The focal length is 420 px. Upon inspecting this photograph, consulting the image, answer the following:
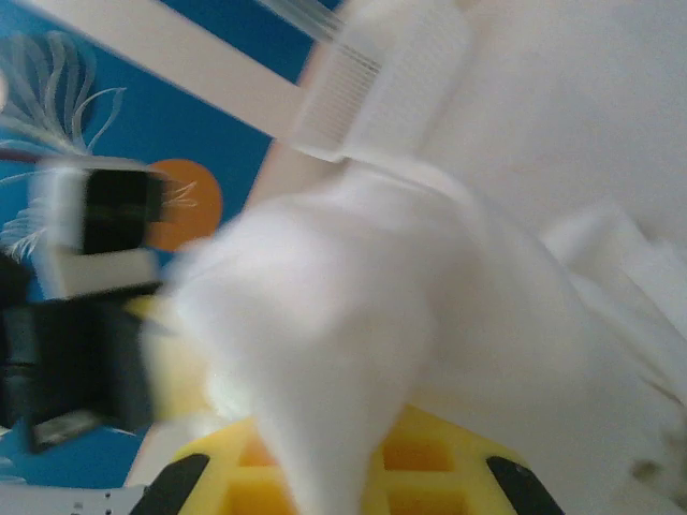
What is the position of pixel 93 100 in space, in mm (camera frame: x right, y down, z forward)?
(-389, -247, 657)

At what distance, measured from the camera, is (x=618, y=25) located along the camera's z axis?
34.8 centimetres

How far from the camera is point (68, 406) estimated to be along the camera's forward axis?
0.599 ft

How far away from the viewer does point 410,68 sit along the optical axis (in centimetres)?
48.8

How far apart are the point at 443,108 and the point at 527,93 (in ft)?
0.469

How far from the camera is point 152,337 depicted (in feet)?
0.522

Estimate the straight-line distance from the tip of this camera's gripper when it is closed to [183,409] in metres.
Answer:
0.090

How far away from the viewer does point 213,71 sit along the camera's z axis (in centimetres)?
72.4

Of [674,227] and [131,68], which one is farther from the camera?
[131,68]

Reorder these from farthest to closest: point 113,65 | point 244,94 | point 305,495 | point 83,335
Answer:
point 244,94, point 113,65, point 83,335, point 305,495

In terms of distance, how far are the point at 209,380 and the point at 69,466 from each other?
2.389 ft

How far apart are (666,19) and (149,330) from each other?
40.6 cm

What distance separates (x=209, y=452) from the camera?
6.5cm

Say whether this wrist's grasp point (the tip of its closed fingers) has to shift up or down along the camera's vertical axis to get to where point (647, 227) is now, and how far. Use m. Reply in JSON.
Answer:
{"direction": "up", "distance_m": 0.052}

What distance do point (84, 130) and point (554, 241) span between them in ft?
2.244

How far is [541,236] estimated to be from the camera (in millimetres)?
332

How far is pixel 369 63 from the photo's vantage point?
0.776 meters

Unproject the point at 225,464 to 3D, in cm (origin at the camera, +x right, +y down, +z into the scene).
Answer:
(-1.7, 3.0, 6.2)

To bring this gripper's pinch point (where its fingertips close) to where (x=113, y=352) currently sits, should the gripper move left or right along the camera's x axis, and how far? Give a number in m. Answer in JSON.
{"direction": "left", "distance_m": 0.097}

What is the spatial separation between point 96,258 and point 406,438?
180 millimetres

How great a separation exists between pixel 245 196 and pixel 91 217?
59.1cm

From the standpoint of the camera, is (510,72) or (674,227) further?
(510,72)

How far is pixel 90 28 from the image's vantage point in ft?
2.117

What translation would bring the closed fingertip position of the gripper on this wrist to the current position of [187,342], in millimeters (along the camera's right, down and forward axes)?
(-59, -2, 64)

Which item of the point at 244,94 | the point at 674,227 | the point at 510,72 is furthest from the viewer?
the point at 244,94

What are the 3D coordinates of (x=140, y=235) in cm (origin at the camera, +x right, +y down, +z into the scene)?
(-9.9, -1.1, 20.7)

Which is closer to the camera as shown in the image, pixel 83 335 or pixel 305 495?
pixel 305 495
